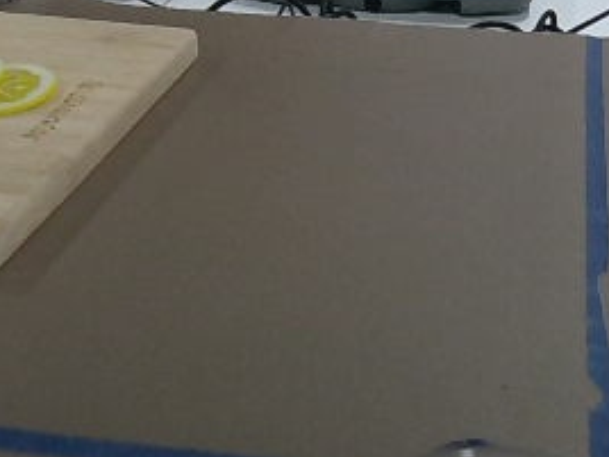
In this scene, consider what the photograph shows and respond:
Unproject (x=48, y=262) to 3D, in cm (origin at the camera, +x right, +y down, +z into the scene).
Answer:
(-10.3, 1.3, 43.8)

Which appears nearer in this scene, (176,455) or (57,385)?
(176,455)

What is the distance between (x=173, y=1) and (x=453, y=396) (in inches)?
28.72

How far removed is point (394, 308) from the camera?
40.5 centimetres

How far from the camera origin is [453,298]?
40.8 centimetres

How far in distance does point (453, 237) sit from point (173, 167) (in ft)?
0.47

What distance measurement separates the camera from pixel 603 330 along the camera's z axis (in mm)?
388

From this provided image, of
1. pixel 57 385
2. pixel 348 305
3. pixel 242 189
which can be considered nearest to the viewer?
pixel 57 385

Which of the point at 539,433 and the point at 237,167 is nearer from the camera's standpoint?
the point at 539,433

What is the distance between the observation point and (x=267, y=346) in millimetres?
387

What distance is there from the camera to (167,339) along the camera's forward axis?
0.39 m

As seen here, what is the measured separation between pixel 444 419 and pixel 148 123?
0.854ft

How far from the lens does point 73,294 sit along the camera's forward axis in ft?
1.37

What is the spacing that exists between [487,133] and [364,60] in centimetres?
11.5

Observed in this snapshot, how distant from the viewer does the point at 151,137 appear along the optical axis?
0.53 metres

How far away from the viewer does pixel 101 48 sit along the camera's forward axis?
58.6 centimetres

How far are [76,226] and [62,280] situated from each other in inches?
1.63

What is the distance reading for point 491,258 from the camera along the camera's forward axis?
433 mm

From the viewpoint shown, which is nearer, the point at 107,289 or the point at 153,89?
the point at 107,289

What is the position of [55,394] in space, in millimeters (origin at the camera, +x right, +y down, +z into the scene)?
(-84, 56, 369)

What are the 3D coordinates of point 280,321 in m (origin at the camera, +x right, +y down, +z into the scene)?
(-0.009, 0.035, 0.400)

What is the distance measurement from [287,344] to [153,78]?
0.718ft

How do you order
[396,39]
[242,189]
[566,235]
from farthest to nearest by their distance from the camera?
[396,39]
[242,189]
[566,235]
